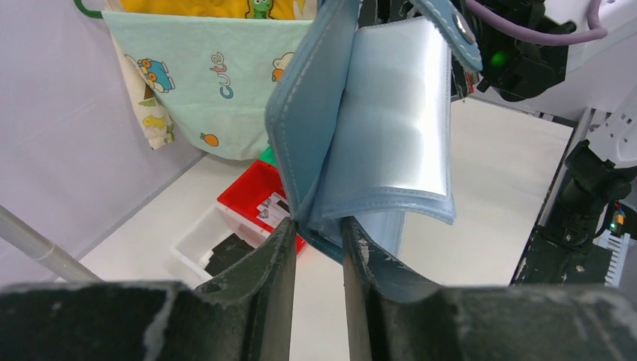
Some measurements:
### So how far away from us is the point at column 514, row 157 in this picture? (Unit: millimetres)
That's 688 mm.

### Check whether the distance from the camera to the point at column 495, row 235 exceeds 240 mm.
Yes.

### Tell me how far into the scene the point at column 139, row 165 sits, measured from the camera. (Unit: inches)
Close to 28.0 in.

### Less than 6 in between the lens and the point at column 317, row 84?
Yes.

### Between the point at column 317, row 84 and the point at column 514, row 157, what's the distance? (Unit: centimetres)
That's roughly 70.4 cm.

